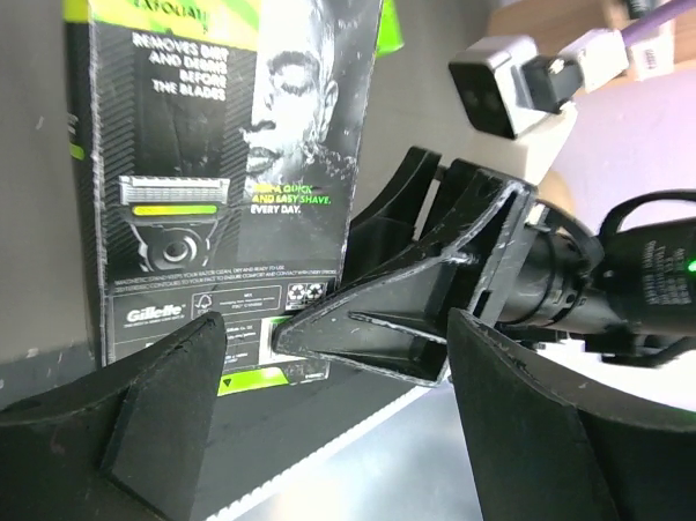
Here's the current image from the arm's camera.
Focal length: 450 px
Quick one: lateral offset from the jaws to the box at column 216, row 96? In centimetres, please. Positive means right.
-3.8

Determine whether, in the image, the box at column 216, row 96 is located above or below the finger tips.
above

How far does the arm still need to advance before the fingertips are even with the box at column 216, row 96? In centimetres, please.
5.1

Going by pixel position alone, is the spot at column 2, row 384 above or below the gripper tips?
below

